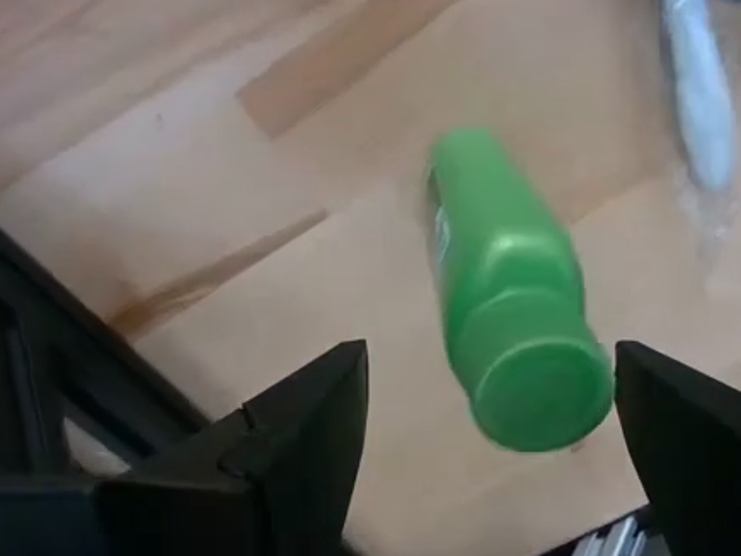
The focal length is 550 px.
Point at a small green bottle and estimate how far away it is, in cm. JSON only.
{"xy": [530, 364], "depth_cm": 8.2}
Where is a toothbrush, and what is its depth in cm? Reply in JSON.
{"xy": [704, 99], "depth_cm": 15.9}
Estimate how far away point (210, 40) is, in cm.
14.7
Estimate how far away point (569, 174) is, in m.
0.17
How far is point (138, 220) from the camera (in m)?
0.17
